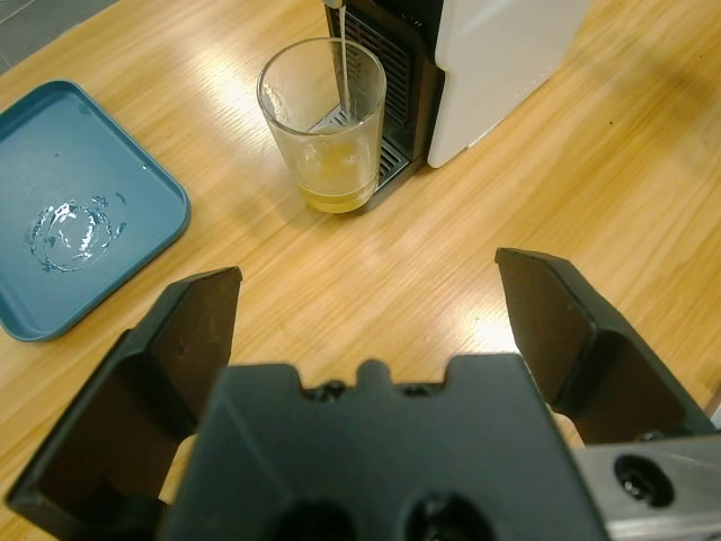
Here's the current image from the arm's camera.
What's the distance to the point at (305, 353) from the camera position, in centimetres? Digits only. 24.9
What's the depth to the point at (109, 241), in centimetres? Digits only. 27.5
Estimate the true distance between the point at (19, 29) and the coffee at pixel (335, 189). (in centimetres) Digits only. 234.1
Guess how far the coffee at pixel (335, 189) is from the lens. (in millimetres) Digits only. 225
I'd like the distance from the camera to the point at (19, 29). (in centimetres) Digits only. 144.4
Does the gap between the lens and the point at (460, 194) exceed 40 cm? no
